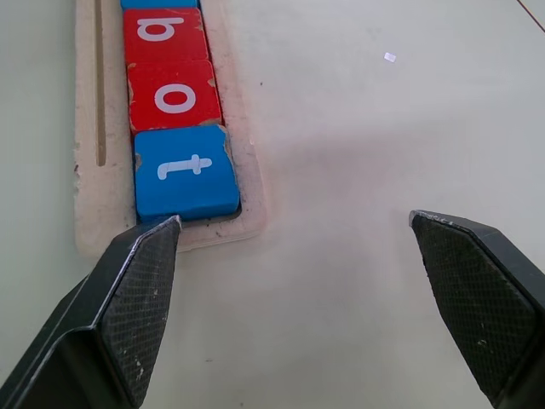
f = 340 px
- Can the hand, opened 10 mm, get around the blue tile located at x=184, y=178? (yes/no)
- No
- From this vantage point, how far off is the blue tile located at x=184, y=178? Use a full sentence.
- From the lens, the blue tile located at x=184, y=178 is about 106 mm away.
